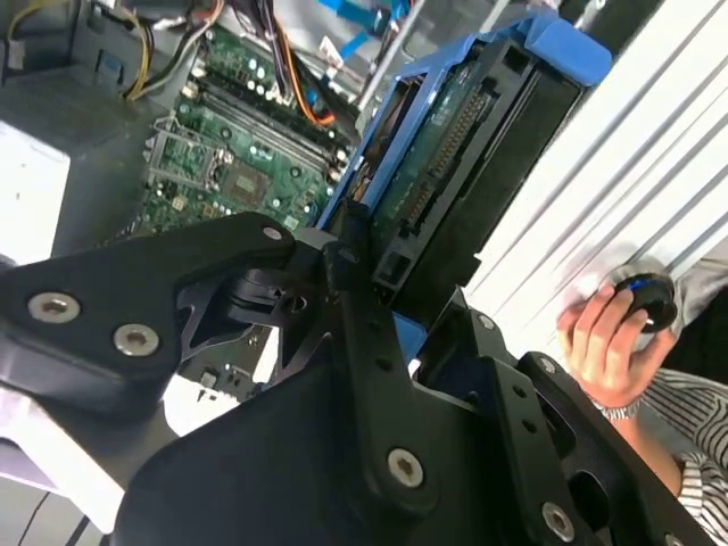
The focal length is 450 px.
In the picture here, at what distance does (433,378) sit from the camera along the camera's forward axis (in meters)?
0.12

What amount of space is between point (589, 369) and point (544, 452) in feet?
1.55

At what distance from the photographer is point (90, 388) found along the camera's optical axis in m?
0.06

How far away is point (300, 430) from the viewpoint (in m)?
0.07

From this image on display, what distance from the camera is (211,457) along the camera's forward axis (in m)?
0.06

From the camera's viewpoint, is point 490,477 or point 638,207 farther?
point 638,207

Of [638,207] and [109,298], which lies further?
[638,207]

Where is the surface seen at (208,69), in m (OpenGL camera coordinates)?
(-0.138, 0.179, -0.400)

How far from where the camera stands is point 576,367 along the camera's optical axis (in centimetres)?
51.7

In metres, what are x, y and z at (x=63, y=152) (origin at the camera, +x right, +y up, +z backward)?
(-0.205, 0.080, -0.305)

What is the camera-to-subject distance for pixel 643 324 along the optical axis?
1.473 ft

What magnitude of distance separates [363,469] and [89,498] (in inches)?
1.61

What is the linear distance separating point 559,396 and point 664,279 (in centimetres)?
44.1

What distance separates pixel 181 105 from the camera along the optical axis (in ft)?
1.38

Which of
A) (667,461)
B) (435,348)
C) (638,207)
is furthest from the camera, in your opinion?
(667,461)

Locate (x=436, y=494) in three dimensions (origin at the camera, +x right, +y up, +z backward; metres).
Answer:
(0.011, -0.032, -0.065)

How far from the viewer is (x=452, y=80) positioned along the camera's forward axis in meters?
0.14

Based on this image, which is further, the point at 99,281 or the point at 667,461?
the point at 667,461

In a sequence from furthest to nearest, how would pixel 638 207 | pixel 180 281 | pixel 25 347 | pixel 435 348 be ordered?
1. pixel 638 207
2. pixel 435 348
3. pixel 180 281
4. pixel 25 347

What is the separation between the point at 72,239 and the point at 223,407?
0.624 feet

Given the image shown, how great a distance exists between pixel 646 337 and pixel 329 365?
0.50 metres

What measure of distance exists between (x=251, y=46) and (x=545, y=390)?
38.5 centimetres

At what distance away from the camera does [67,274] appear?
74mm
